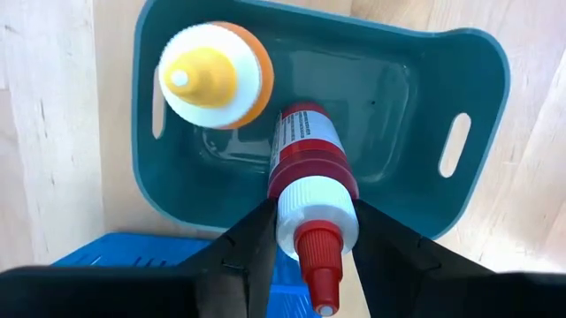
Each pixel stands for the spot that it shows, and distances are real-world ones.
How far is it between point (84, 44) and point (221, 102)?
5.38 inches

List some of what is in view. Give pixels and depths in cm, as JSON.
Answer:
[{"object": "grey tray", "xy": [460, 79], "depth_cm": 14.0}, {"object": "red squeeze bottle", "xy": [304, 155], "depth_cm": 10.6}]

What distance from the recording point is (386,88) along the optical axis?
0.175 m

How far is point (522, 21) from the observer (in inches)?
6.78

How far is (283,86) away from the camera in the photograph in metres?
0.171

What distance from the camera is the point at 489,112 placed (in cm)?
12.8

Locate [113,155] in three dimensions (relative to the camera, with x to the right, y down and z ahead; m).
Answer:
(-0.107, -0.004, 0.178)

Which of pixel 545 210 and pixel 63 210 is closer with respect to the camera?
pixel 63 210

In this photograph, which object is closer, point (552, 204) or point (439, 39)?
point (439, 39)

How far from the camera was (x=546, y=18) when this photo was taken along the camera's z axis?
17.3 centimetres

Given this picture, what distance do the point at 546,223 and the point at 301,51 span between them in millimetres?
228

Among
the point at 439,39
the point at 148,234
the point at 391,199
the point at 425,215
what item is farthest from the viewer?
the point at 148,234

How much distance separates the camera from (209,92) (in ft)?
0.224

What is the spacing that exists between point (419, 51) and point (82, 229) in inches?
9.24

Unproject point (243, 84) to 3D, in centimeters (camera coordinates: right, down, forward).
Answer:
(-1.1, -2.1, 7.6)

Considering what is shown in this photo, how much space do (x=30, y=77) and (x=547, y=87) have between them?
1.042ft

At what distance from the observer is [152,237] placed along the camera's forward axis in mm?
191

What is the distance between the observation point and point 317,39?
0.158 m
